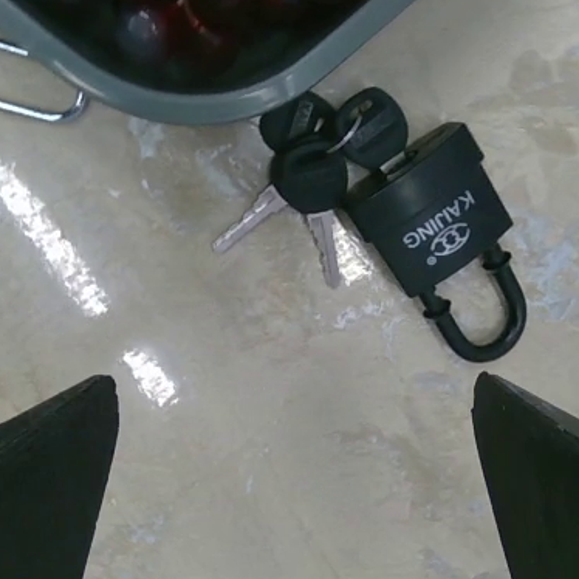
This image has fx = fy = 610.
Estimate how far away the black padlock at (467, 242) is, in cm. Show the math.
Real size: about 5.1 cm
Edge pixels: (403, 285), (508, 215)
Size in the image = sqrt((508 - 403)^2 + (285 - 215)^2) = 126 px
Depth = focal length * real size / size in the image = 610 * 5.1 / 126 = 24.7 cm
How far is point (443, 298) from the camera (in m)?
0.259
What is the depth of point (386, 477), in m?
0.294
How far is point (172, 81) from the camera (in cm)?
18.7
